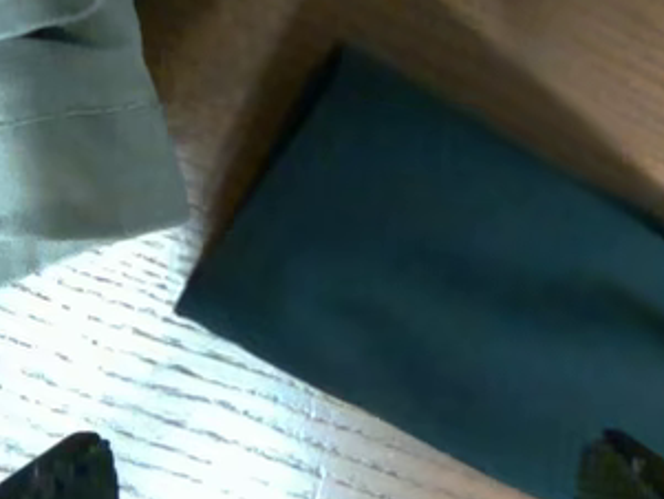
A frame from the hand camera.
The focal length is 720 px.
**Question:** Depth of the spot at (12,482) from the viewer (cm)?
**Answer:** 7.8 centimetres

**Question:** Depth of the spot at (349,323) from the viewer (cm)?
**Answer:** 17.1 centimetres

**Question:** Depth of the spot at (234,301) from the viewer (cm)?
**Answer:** 16.7 centimetres

